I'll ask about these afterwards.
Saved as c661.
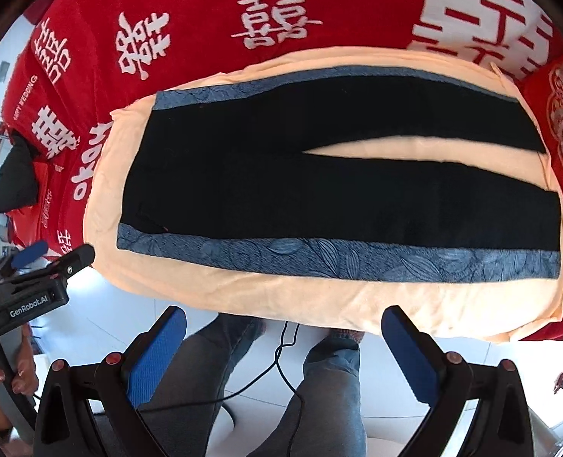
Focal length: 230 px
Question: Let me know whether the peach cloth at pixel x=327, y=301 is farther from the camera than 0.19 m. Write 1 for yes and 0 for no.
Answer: 1

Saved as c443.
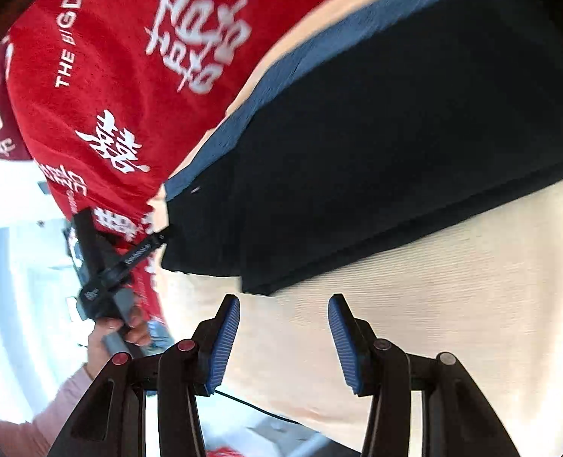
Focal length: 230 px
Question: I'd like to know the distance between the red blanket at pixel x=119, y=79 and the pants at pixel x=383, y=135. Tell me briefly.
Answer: 0.384 m

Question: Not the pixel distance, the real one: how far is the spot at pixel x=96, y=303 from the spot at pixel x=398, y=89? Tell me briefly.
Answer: Somewhere around 0.351 m.

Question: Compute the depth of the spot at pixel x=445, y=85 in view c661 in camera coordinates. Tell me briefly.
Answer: Depth: 0.267 m.

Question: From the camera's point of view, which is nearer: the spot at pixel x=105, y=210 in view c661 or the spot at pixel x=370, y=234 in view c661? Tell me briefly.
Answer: Looks like the spot at pixel x=370, y=234 in view c661.

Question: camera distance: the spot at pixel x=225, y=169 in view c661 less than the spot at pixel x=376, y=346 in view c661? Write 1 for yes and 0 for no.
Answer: 1

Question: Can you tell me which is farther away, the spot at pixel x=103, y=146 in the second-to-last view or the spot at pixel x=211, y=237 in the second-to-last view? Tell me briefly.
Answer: The spot at pixel x=103, y=146 in the second-to-last view is further.

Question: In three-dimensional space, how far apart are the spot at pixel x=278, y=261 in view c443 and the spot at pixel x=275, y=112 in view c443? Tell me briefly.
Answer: I get 0.137 m.

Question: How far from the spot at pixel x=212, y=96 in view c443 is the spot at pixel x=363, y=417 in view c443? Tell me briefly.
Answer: My estimate is 0.409 m.

